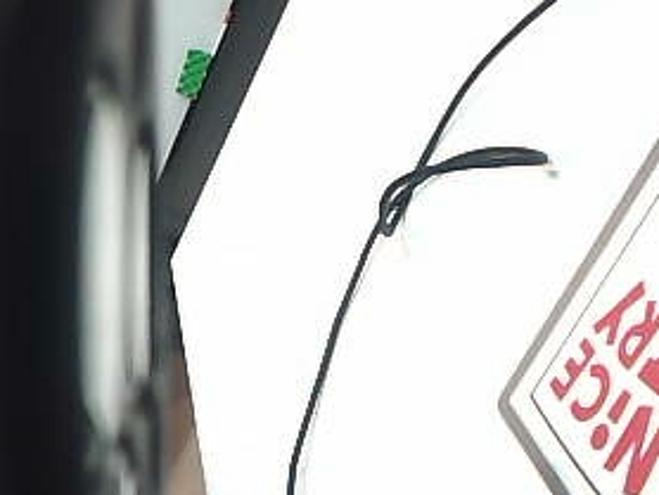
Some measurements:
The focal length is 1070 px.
Which has the larger depth value, the point at column 532, row 287 or the point at column 619, row 384?

the point at column 532, row 287

Which has the larger depth value, the point at column 219, row 209 or the point at column 475, row 448?

the point at column 219, row 209

how far away is the point at column 581, row 235 from the camera in this shot
A rough figure will do.

around 34 cm

distance camera the point at column 581, row 41
A rough figure will do.

around 38 cm

